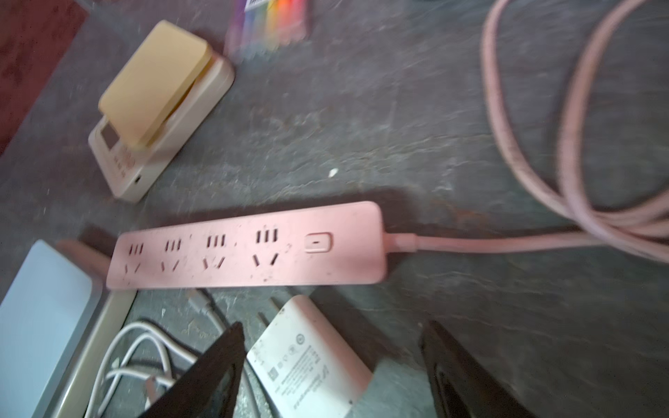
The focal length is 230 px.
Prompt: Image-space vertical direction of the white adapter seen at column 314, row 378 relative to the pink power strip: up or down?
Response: down

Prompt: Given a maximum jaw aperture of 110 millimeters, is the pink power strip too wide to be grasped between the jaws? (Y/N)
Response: N

